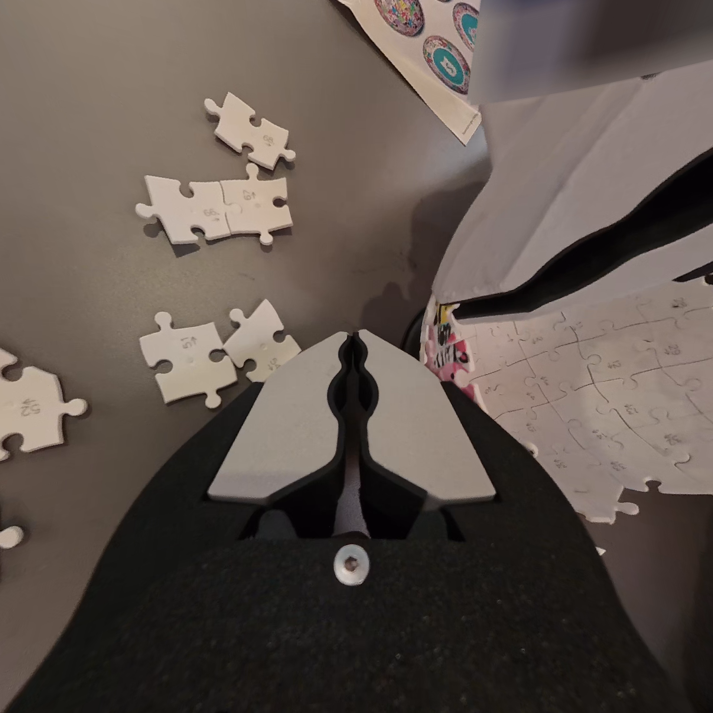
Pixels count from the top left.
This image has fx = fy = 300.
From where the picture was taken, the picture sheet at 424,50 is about 21 cm away.
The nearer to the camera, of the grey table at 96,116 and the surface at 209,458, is the surface at 209,458.
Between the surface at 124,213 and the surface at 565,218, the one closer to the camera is the surface at 565,218.
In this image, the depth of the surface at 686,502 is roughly 26 cm.
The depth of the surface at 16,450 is 10 cm.
